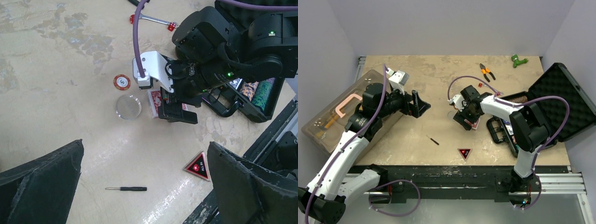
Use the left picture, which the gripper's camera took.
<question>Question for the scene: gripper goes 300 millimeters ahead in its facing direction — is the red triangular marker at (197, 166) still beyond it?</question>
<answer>no</answer>
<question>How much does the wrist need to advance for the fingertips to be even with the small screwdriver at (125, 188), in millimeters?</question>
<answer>roughly 69 millimeters</answer>
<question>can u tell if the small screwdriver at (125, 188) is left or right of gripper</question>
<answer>left</answer>
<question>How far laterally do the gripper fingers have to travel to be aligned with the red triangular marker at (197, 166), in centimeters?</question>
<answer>10.1 centimeters to the right</answer>
